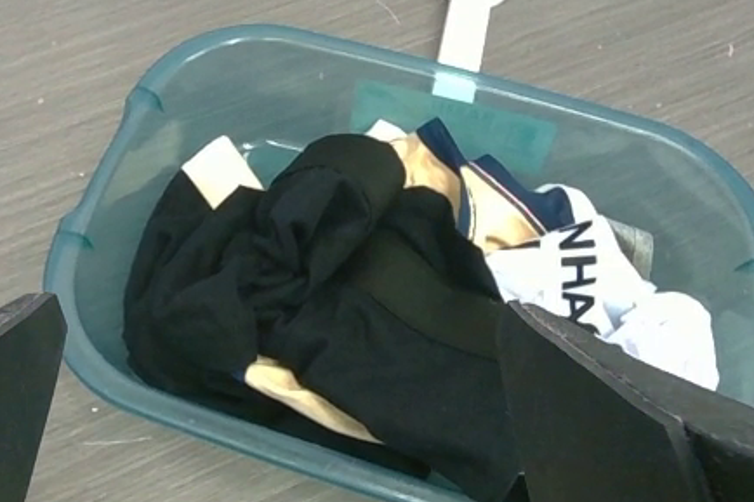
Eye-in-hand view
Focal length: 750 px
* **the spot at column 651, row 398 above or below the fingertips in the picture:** below
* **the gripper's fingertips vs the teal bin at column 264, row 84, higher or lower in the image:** lower
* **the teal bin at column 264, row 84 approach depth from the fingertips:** 29.5 centimetres
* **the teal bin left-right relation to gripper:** left
